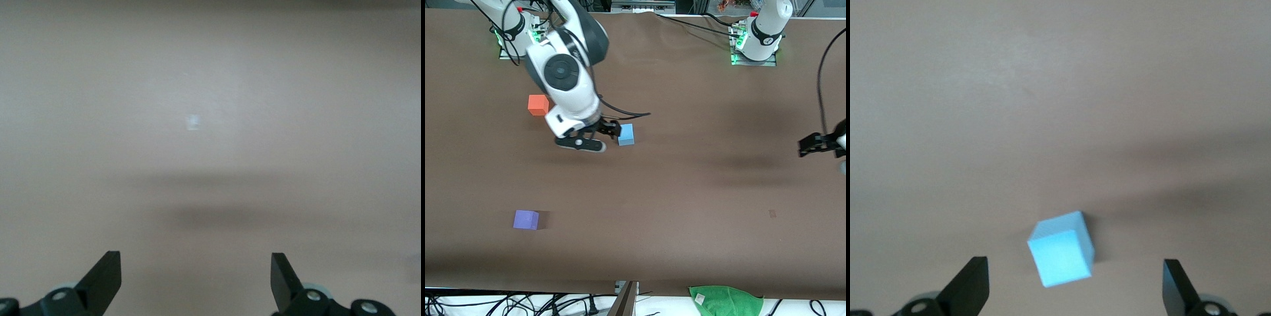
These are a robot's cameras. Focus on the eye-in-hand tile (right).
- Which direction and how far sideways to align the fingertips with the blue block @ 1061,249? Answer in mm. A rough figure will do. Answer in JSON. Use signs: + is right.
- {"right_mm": -29}
